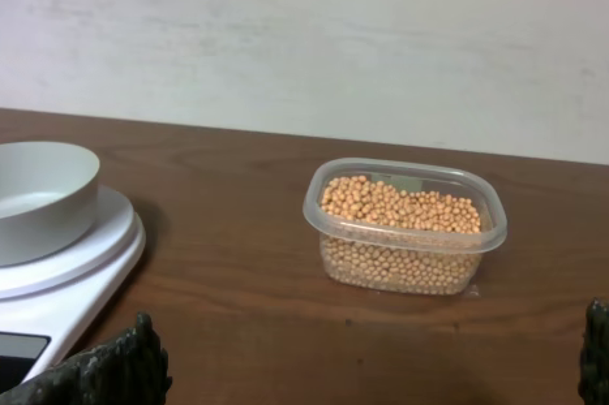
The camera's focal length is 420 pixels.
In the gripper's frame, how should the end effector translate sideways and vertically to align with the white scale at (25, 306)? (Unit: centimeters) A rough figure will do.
You'd move 22 centimetres to the left and 11 centimetres down.
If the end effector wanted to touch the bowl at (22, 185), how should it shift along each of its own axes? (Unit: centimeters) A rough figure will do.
The TCP reaches the bowl at (22, 185) after a tool-frame translation of 28 centimetres to the left, 6 centimetres down and 24 centimetres forward.
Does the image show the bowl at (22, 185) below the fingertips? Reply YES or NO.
NO.
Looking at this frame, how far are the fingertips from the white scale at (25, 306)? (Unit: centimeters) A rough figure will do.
Close to 29 centimetres.
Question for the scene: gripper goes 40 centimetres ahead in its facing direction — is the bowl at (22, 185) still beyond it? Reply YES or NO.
NO
